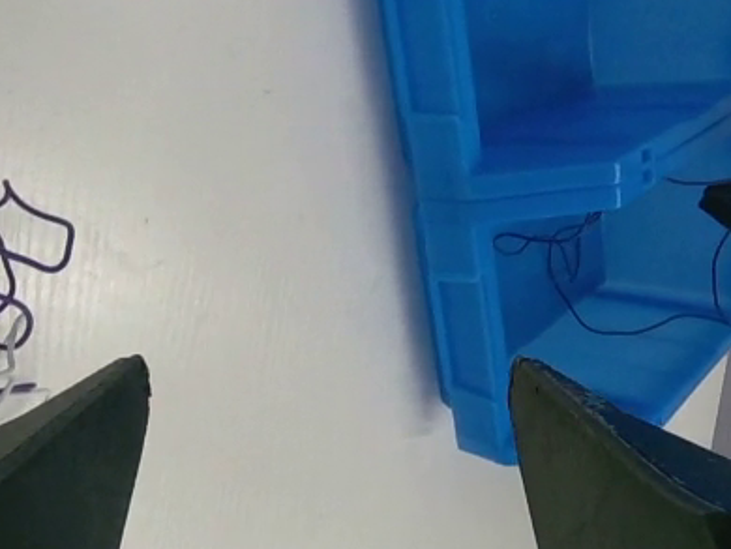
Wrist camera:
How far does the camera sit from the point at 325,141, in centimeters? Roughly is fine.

36

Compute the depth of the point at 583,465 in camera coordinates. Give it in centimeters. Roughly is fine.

11

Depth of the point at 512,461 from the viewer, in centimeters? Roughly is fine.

40

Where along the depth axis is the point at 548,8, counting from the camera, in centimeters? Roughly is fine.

47

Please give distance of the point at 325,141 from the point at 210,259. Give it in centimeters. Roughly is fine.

8

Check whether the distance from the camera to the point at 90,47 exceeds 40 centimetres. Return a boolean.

False

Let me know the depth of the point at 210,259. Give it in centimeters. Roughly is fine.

32

